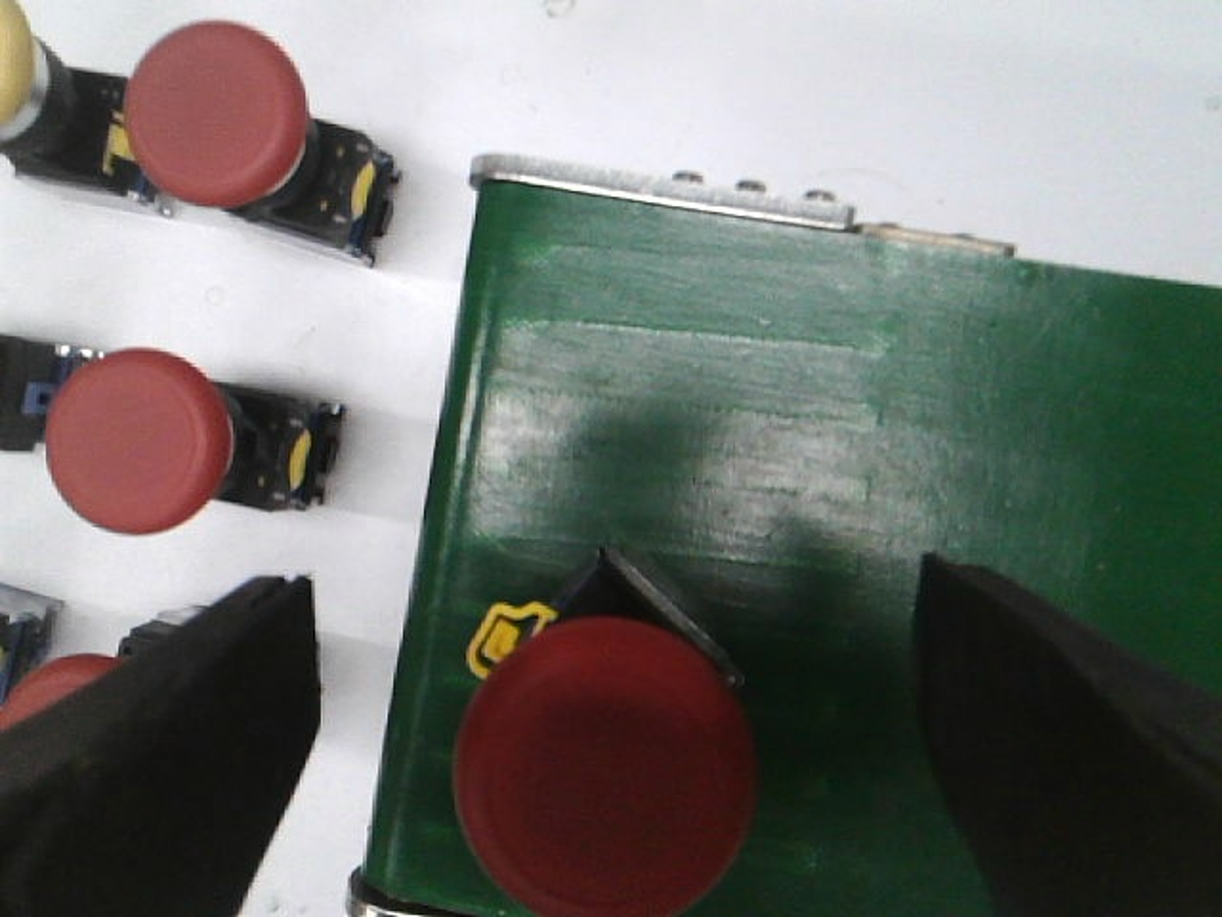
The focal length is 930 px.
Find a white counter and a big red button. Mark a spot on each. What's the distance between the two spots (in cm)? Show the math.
White counter: at (631, 79), depth ≈ 26.6 cm
Big red button: at (606, 770), depth ≈ 12.0 cm
Offset across the image ≈ 14.0 cm
Depth offset = 26.6 - 12.0 = 14.6 cm
Distance = √(offset across the image² + depth offset²) = √(14.0² + 14.6²) = 20.2 cm
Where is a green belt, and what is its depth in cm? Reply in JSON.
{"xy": [860, 440], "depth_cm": 19.0}
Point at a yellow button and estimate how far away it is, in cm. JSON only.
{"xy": [16, 73], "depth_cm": 19.9}
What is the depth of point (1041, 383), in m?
0.188
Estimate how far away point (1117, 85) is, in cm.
25.8
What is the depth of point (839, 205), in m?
0.190
